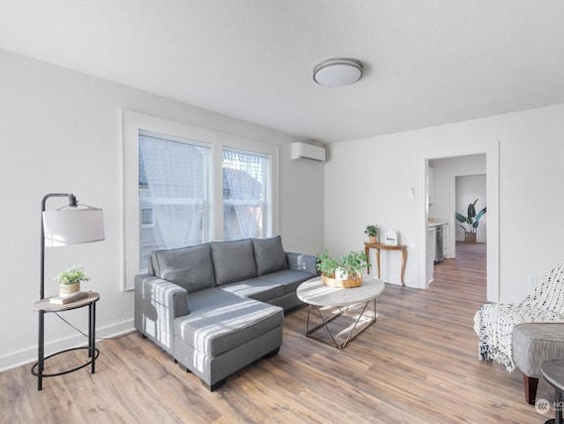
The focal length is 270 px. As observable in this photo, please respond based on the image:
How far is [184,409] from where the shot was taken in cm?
177

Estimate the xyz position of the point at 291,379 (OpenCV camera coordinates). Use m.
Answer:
(0.08, 1.25, 2.05)

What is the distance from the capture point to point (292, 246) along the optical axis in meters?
4.77

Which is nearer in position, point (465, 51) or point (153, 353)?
point (465, 51)

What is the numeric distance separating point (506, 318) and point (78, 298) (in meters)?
3.26

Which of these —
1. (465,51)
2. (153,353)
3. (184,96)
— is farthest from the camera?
(184,96)

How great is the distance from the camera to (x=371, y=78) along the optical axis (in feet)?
8.43

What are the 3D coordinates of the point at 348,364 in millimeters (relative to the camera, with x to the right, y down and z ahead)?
(544, 1247, 2224)

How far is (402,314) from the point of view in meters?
3.26

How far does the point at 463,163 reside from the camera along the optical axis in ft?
23.2

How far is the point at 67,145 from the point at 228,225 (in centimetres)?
194

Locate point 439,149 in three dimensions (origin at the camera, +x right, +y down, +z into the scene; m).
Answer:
(2.37, -0.94, 4.04)

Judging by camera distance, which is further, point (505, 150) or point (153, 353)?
point (505, 150)

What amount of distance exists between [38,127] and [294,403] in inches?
117

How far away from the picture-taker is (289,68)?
239cm

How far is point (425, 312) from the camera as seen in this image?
3299 millimetres

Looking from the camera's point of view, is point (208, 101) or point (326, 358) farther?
point (208, 101)

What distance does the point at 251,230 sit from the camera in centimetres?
414

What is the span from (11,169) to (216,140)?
6.44ft

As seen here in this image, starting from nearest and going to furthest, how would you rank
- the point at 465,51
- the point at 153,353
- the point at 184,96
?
the point at 465,51 < the point at 153,353 < the point at 184,96

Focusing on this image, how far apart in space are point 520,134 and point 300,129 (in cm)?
293

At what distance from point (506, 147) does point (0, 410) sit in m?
5.44

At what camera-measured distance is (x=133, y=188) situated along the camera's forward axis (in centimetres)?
291
